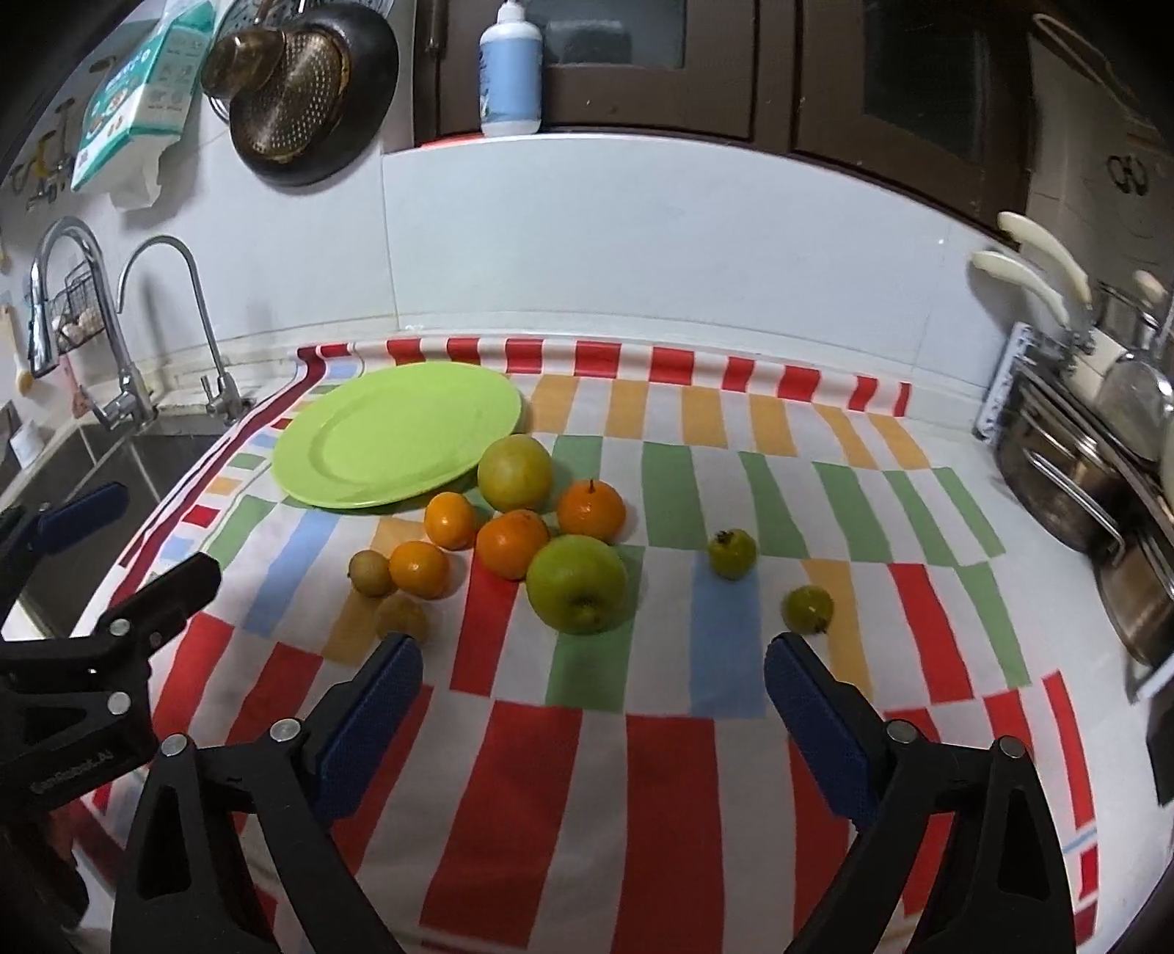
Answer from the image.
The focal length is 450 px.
With x counting up from the image's left edge, would assigning the small green fruit at (806,610)'s x to the yellow-green round fruit at (513,472) by mistake give an x that is too small or too large?
too large
Would turning the camera left swing it away from or toward the small green fruit at (806,610)?
away from
